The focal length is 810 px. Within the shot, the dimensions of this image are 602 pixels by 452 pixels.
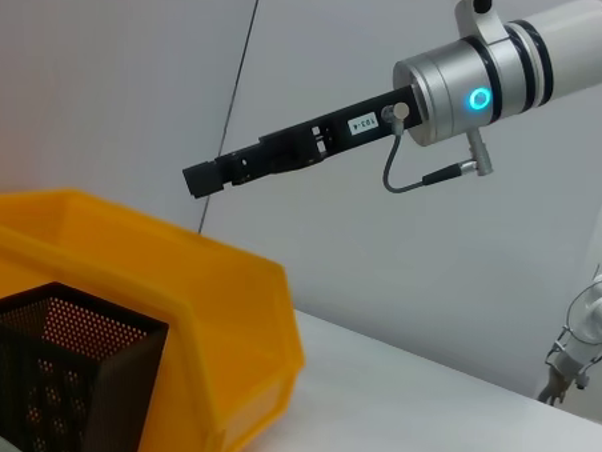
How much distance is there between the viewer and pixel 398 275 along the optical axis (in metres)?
0.861

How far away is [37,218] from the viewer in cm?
57.0

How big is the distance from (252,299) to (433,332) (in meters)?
0.355

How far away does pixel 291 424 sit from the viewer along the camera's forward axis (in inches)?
23.45

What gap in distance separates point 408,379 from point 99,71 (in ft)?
1.271

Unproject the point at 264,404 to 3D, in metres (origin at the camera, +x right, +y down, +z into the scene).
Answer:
(-0.023, 0.113, 0.510)

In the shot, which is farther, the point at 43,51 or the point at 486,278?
the point at 486,278

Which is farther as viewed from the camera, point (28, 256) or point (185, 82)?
point (185, 82)

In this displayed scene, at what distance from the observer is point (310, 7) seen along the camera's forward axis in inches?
33.30

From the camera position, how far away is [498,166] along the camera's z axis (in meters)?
0.819

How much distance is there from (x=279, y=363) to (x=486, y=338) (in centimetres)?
36.2

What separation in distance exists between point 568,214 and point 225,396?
420 millimetres

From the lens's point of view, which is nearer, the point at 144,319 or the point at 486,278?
the point at 144,319

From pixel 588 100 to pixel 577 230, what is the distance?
12.4 centimetres

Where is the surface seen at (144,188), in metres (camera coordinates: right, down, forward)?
(-0.148, -0.035, 0.767)

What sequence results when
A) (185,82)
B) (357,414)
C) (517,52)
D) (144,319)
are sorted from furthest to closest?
(185,82)
(357,414)
(517,52)
(144,319)

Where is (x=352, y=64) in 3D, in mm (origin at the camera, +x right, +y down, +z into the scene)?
(53, -166, 843)

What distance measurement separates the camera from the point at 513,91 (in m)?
0.493

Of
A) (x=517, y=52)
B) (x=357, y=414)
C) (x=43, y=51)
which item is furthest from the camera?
(x=357, y=414)

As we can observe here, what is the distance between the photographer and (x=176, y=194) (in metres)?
0.834

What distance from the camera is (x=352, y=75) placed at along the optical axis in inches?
33.25

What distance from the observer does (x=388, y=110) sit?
0.485 meters

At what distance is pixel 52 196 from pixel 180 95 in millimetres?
225
